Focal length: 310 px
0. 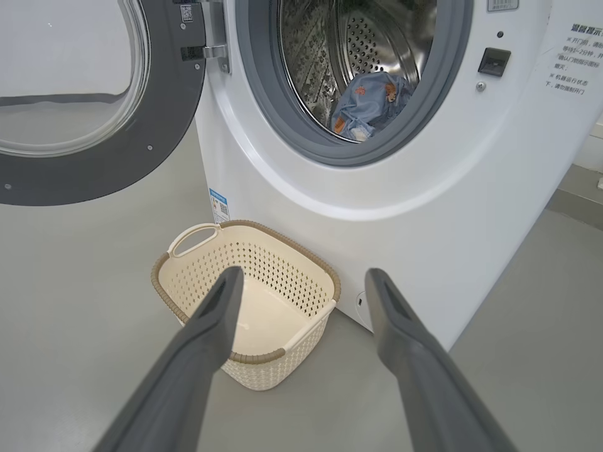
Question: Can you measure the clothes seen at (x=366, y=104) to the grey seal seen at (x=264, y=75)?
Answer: Straight line: 17.2 cm.

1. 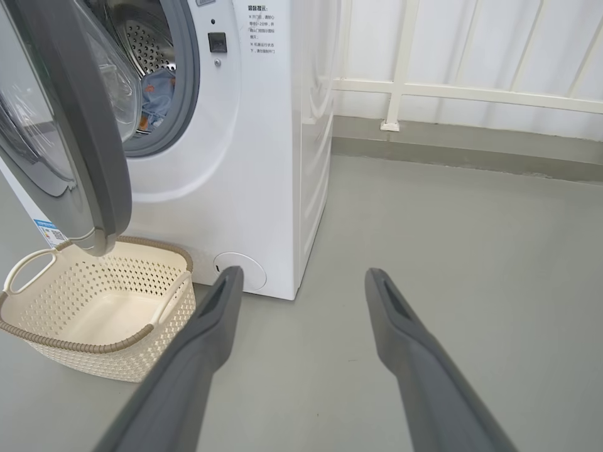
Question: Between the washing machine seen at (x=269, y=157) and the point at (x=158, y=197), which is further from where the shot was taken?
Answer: The point at (x=158, y=197) is the farther one.

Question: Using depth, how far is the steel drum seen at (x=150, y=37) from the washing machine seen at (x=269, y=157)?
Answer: It comes to 45.4 cm.

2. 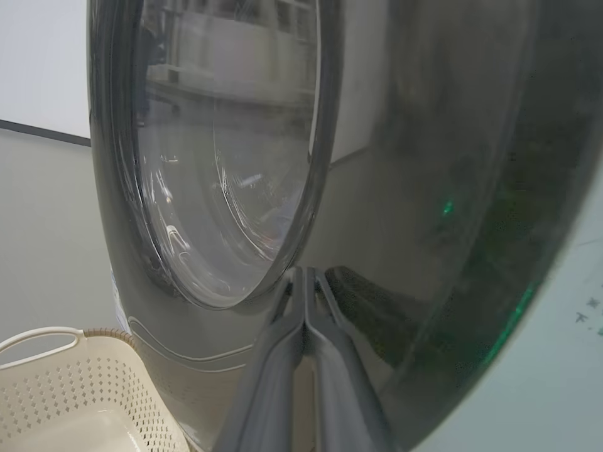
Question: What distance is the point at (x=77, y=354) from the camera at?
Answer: That's 39.8 cm.

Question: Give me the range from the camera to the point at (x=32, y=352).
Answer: It's roughly 37.7 cm from the lens.

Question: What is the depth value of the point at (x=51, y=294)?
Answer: The camera is 59.0 cm from the point at (x=51, y=294).

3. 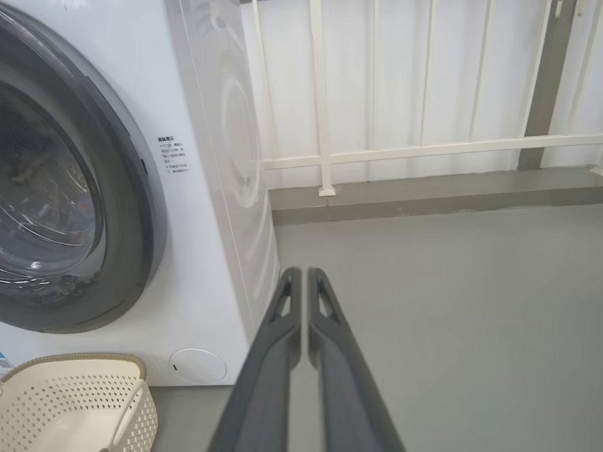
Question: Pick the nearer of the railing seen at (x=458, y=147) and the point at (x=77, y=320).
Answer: The nearer one is the point at (x=77, y=320).

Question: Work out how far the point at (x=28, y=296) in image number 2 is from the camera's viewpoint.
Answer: About 56.9 cm.

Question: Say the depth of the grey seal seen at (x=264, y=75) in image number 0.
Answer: Roughly 47.5 cm.

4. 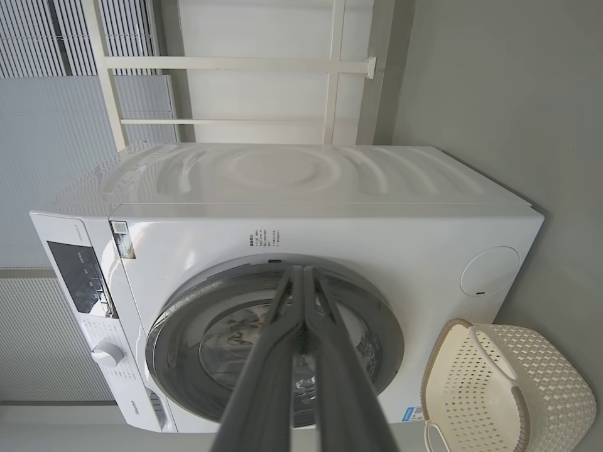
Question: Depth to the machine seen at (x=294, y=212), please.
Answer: The camera is 44.7 cm from the machine seen at (x=294, y=212).

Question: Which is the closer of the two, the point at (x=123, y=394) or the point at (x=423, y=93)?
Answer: Looks like the point at (x=123, y=394).

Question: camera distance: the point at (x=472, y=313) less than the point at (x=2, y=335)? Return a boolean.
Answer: True

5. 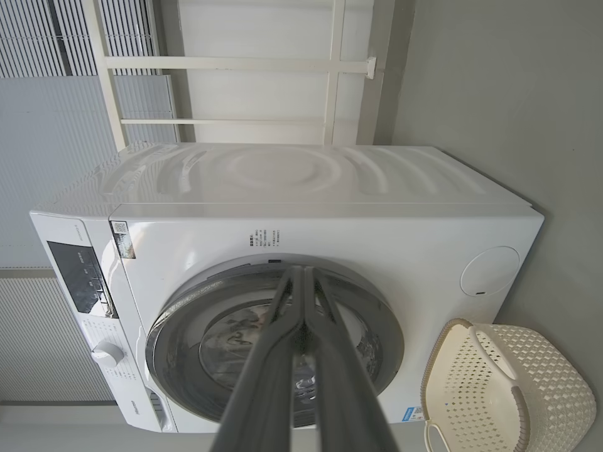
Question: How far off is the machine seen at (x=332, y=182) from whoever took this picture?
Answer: 52.5 cm from the camera.

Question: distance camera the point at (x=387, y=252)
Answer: That's 48.3 cm.

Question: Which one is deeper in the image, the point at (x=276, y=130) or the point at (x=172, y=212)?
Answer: Looks like the point at (x=276, y=130).

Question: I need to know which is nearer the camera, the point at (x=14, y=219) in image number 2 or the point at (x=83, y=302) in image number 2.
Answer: I'd say the point at (x=83, y=302) in image number 2.

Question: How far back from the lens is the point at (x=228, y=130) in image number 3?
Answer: The camera is 47.4 cm from the point at (x=228, y=130) in image number 3.

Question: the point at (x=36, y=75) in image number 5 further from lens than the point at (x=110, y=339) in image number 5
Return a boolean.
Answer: True

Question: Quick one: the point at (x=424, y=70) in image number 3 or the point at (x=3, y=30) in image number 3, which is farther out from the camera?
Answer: The point at (x=424, y=70) in image number 3 is the more distant one.

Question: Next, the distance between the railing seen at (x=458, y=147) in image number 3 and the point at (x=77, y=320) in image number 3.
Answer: Roughly 116.2 cm.

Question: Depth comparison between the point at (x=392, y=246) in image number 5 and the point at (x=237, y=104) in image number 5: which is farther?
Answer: Farther: the point at (x=237, y=104) in image number 5

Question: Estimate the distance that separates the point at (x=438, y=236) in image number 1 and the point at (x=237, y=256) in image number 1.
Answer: Just about 47.9 cm.

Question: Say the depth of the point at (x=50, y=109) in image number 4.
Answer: That's 113.4 cm.

